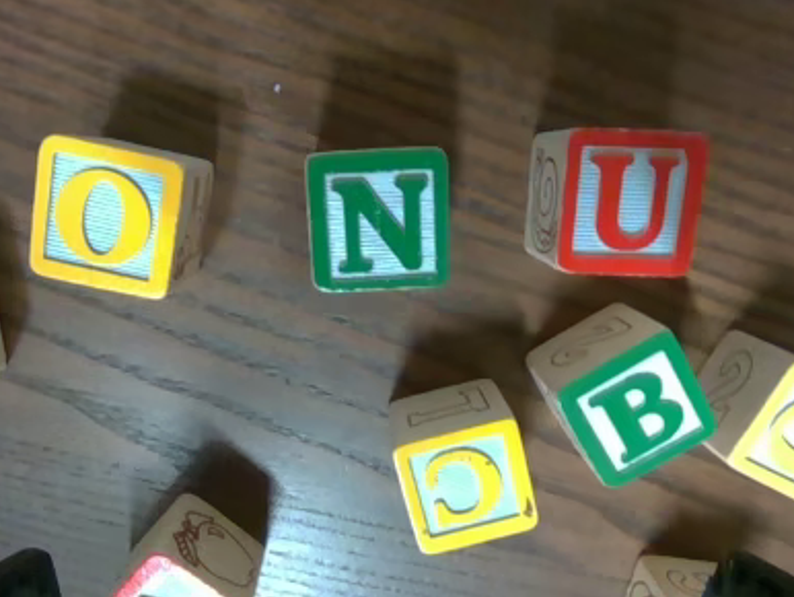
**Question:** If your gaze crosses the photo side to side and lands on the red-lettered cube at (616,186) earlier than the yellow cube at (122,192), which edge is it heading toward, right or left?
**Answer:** Left

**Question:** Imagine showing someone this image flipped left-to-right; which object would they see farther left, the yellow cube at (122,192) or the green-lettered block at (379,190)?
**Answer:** The green-lettered block

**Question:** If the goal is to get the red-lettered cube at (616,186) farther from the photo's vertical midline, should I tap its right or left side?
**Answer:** Left

